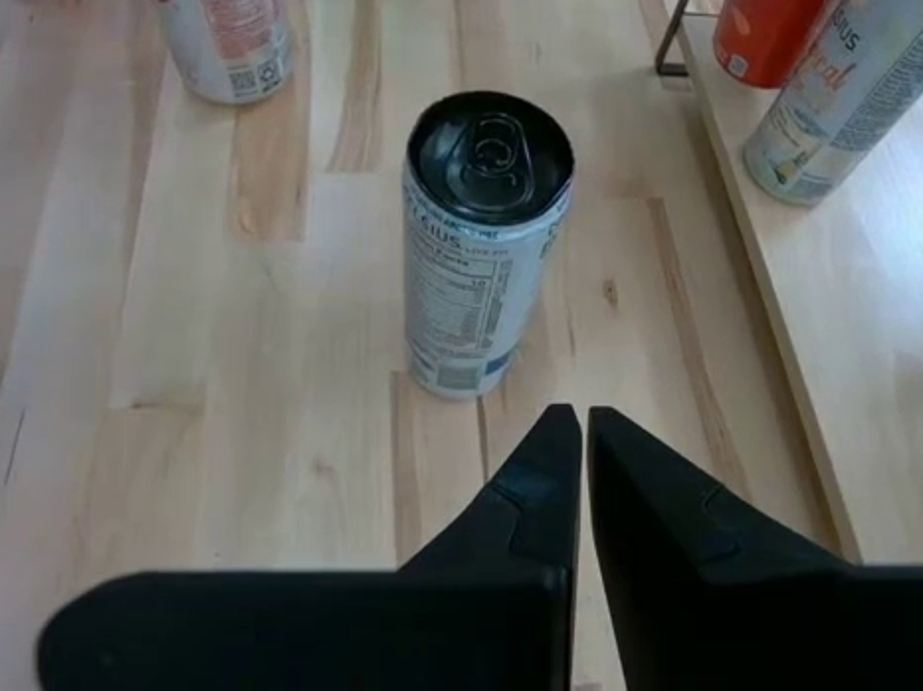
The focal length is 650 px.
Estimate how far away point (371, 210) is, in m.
0.375
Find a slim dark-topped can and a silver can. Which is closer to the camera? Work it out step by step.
Slim dark-topped can: at (488, 175), depth ≈ 20.5 cm
Silver can: at (224, 18), depth ≈ 33.8 cm
Compare the depths: 20.5 < 33.8
Answer: slim dark-topped can
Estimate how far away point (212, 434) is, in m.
0.304
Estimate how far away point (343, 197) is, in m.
0.376
